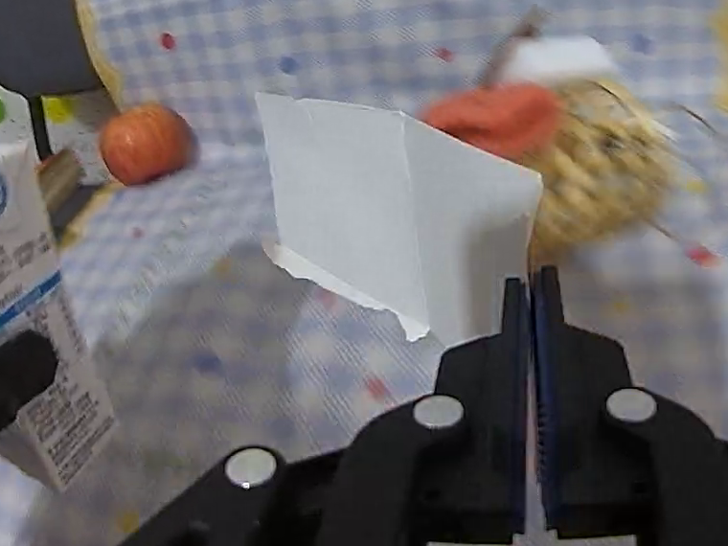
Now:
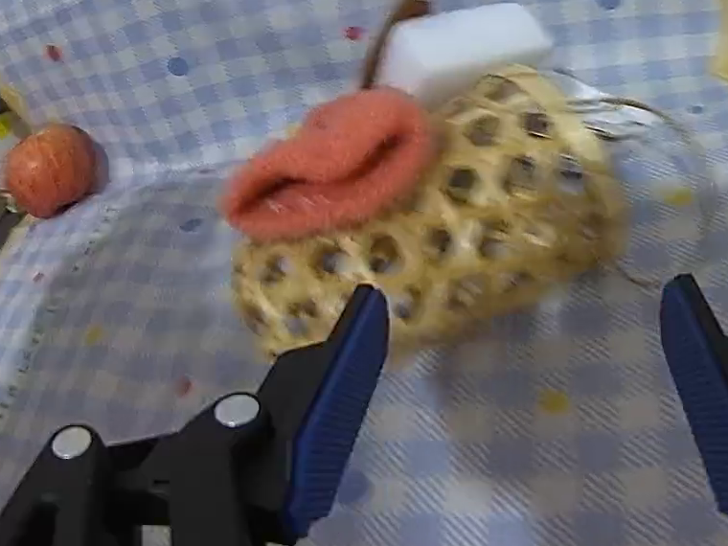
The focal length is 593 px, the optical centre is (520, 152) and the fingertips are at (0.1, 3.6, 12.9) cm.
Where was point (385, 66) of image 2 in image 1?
[506, 68]
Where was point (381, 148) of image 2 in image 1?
[530, 114]
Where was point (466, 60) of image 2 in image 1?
[566, 72]
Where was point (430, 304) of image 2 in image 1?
[552, 226]
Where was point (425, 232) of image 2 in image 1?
[552, 175]
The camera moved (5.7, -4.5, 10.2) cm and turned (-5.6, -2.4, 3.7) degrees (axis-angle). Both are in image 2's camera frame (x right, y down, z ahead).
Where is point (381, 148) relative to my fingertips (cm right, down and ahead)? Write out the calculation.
Match in image 1: (530, 114)
Lens distortion: small
With the camera's turn undone = (530, 114) rotated by (5.6, 2.4, -3.7) degrees = (551, 54)
Shift in x = 551 - 381 = 170 px
Pixels from centre = 551 - 520 = 31 px
Depth = (focal length × move right - pixels from centre × move ahead) / shift = (593 × 5.7 - 31 × 10.2) / 170 = (3380.1 - 316.2) / 170 = 3063.9 / 170 = 18.0 cm
Right of the camera = (x - centre x) × depth / focal length = (381 - 520) × 18.0 / 593 = -4.2 cm
Down from the camera = (y - centre y) × depth / focal length = (148 - 152) × 18.0 / 593 = -0.1 cm
Offset = (right, down, depth) - fingertips = (-4.2, -0.1, 18.0) - (0.1, 3.6, 12.9) = (-4.3, -3.7, 5.1) cm
Is that point where the fingertips would close? no
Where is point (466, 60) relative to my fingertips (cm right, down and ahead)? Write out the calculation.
Match in image 1: (566, 72)
Lens distortion: small
With the camera's turn undone = (566, 72) rotated by (5.6, 2.4, -3.7) degrees = (585, 8)
Shift in x = 585 - 466 = 119 px
Pixels from centre = 585 - 520 = 65 px
Depth = (focal length × move right - pixels from centre × move ahead) / shift = (593 × 5.7 - 65 × 10.2) / 119 = (3380.1 - 663) / 119 = 2717.1 / 119 = 22.8 cm
Right of the camera = (x - centre x) × depth / focal length = (466 - 520) × 22.8 / 593 = -2.1 cm
Down from the camera = (y - centre y) × depth / focal length = (60 - 152) × 22.8 / 593 = -3.5 cm
Offset = (right, down, depth) - fingertips = (-2.1, -3.5, 22.8) - (0.1, 3.6, 12.9) = (-2.2, -7.1, 9.9) cm
Is that point where the fingertips would close? no
